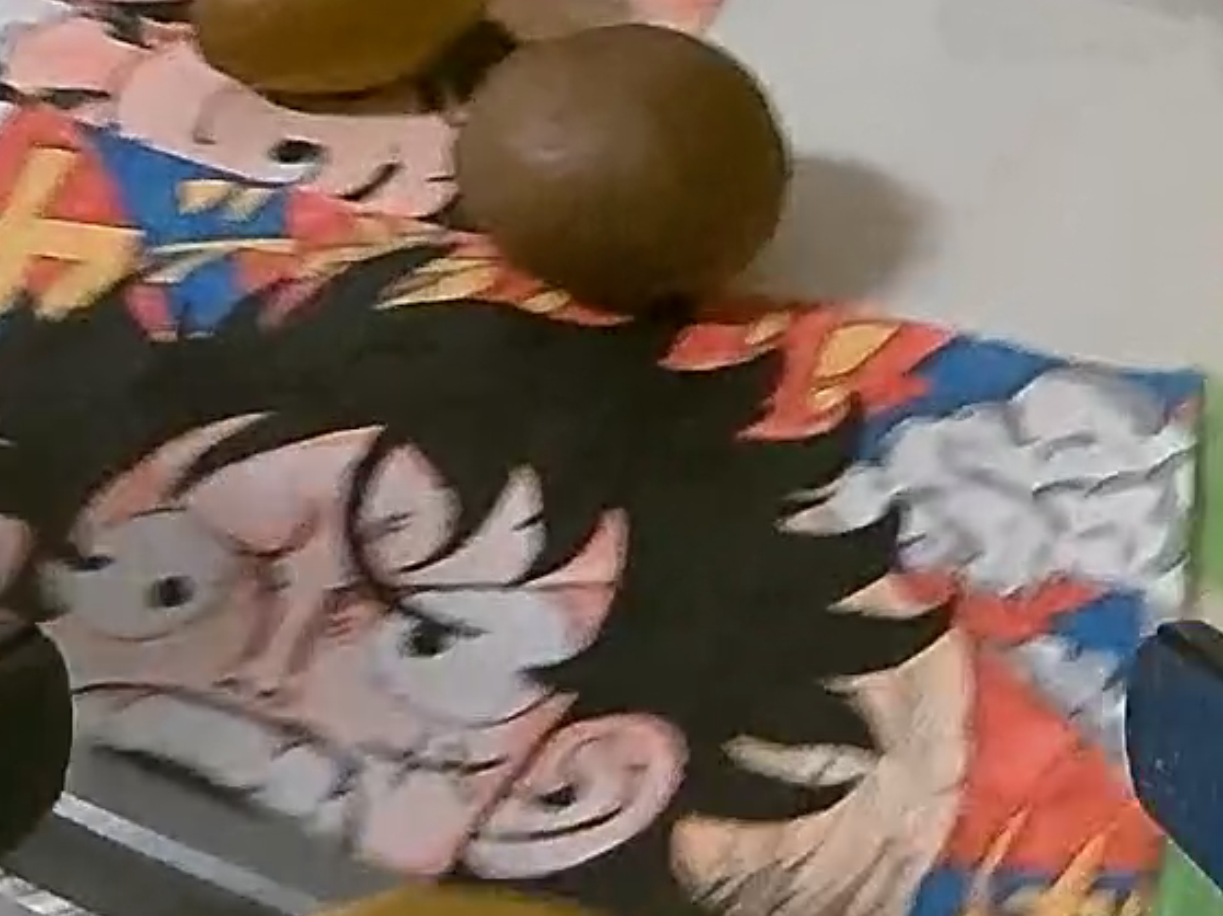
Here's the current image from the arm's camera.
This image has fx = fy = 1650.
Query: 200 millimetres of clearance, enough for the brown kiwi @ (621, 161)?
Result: yes
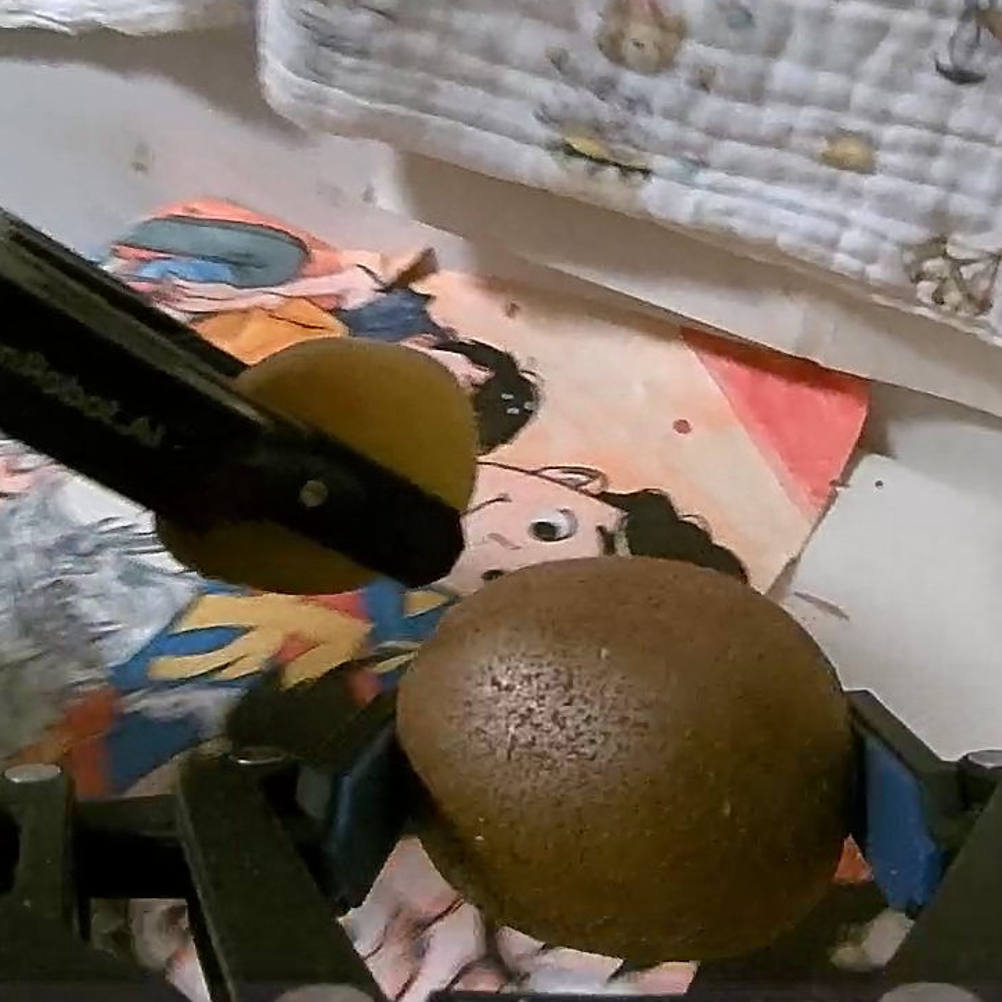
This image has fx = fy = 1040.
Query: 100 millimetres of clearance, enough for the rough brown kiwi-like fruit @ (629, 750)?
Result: yes
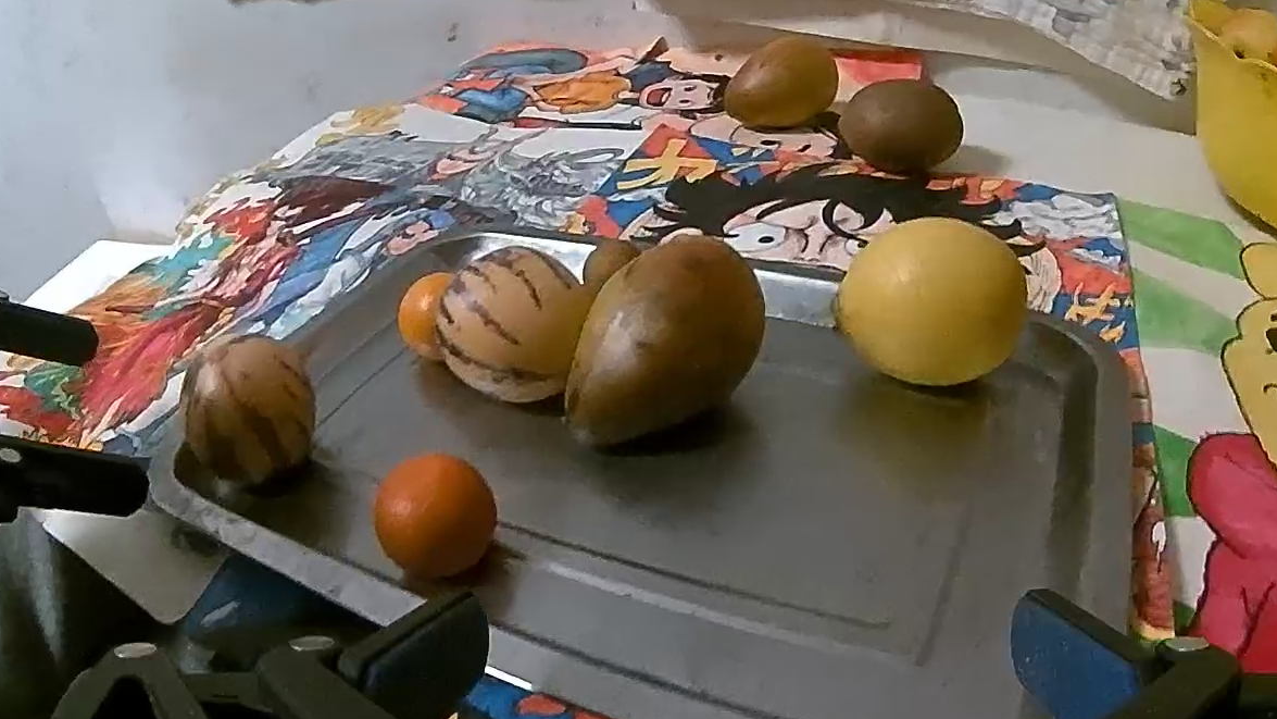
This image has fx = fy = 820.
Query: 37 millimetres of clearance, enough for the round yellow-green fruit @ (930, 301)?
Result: no
